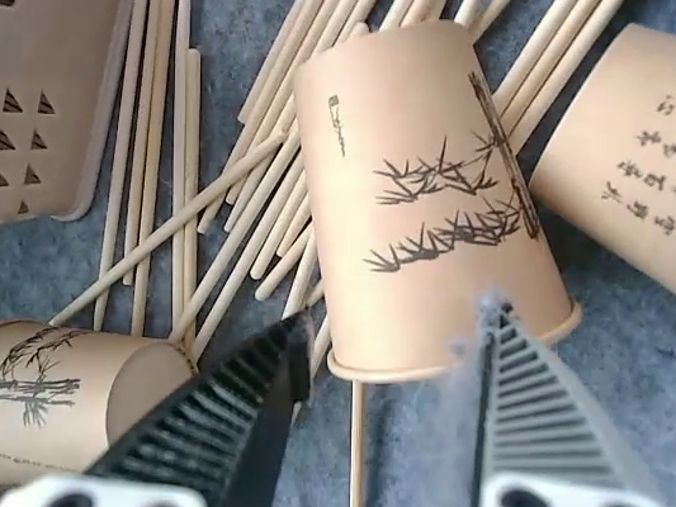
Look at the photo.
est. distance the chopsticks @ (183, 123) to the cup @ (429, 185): 133 millimetres
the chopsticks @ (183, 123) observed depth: 236 millimetres
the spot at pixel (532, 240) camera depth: 148 millimetres
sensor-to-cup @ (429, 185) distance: 142 millimetres
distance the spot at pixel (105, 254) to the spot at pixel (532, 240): 197 millimetres
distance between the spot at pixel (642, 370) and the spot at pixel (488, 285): 88 millimetres
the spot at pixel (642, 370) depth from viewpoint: 193 millimetres
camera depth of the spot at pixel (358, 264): 150 millimetres
